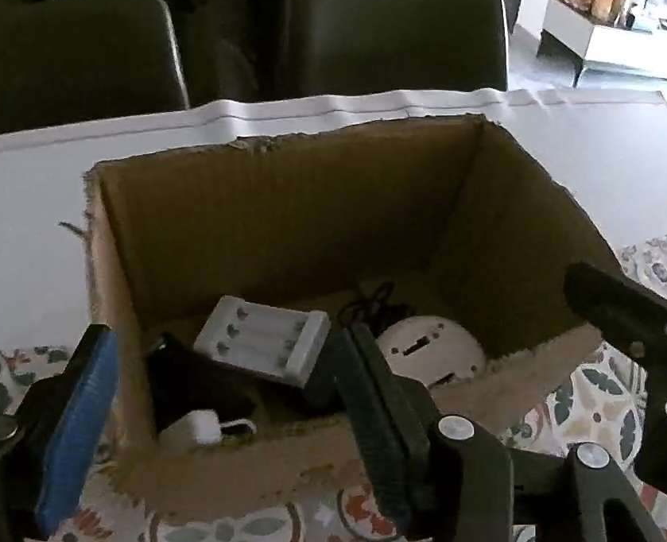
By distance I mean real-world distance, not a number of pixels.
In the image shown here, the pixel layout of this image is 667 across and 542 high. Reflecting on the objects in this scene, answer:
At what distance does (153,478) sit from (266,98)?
162.0 cm

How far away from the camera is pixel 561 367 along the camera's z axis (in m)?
0.219

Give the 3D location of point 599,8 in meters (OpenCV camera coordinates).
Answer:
(1.508, -1.289, 2.055)

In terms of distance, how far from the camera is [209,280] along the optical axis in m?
0.298

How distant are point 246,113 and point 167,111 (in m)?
0.090

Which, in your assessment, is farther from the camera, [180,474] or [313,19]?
[313,19]

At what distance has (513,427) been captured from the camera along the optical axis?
0.316m

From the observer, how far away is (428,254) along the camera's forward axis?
0.365 meters

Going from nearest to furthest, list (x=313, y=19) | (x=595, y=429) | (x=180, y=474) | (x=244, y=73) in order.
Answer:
(x=180, y=474) → (x=595, y=429) → (x=313, y=19) → (x=244, y=73)

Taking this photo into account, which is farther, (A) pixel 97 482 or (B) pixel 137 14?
(B) pixel 137 14

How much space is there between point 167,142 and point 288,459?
391 millimetres

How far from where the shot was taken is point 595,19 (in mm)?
2061

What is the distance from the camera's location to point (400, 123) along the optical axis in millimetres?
261

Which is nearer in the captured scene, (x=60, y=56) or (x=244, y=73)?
(x=60, y=56)

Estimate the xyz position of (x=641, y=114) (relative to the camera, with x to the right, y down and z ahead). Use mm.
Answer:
(518, -227, 655)

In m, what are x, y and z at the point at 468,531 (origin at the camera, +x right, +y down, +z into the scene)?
(0.021, 0.037, 0.062)

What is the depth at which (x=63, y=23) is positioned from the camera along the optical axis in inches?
17.99

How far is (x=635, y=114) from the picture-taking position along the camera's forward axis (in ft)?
2.131

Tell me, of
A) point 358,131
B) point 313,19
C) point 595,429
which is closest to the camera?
point 358,131

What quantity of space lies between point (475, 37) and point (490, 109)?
9.00 inches

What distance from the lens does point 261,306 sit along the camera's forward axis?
312mm

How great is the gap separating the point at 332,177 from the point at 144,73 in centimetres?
37.4

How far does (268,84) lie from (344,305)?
1401 mm
